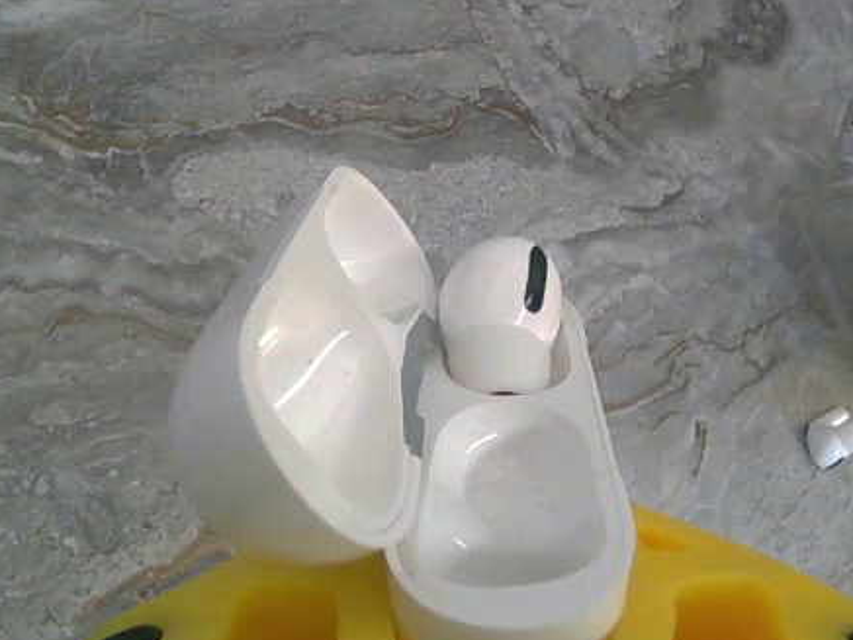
> Someone named the side of the earbud @ 501,306 that the lid is on and got it wrong. Which side did they name, right or left?
A) left B) right
B
> Is it false that the lid sits left of the photo's centre?
A) no B) yes
A
